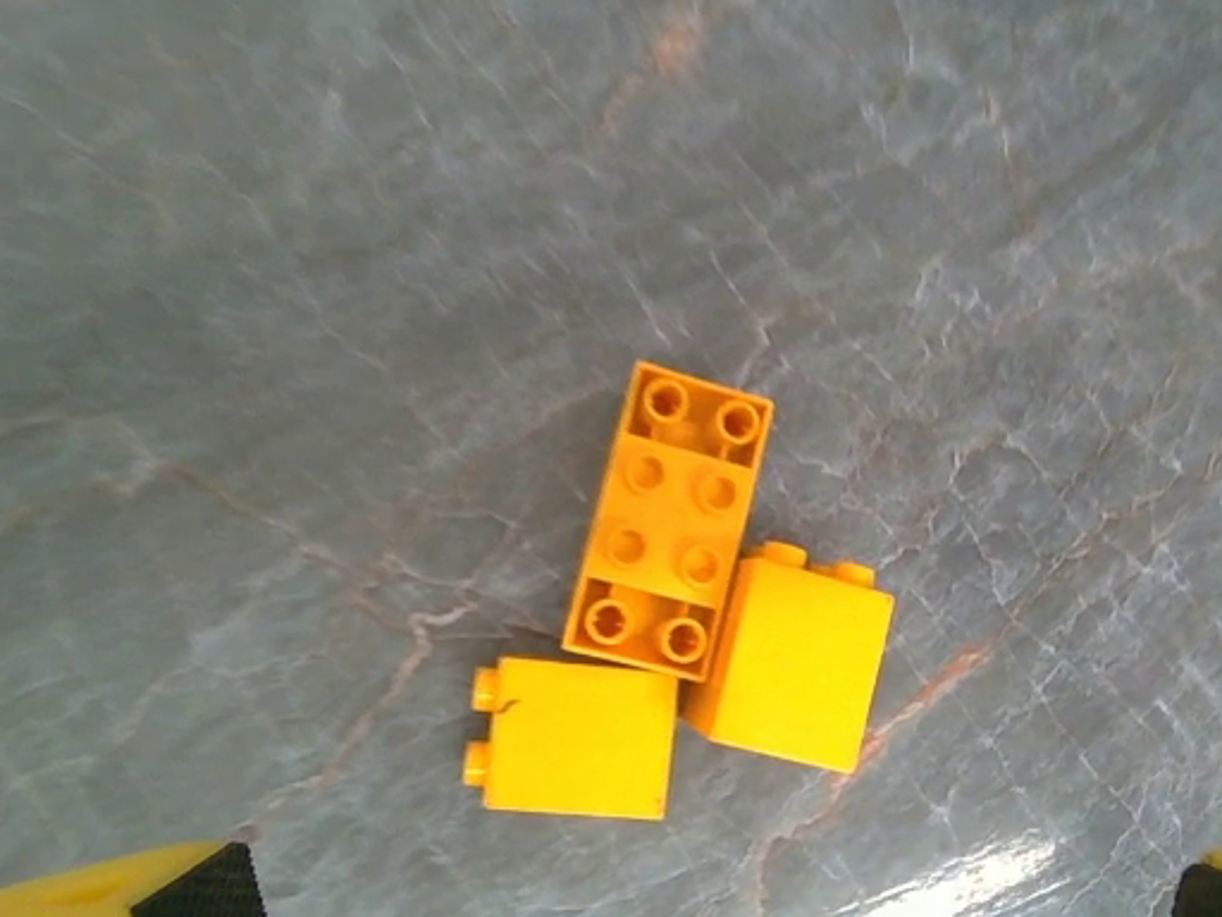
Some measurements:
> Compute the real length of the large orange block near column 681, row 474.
2.5 in.
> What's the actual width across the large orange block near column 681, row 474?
1.2 in.
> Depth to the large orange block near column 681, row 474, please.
7.9 in.
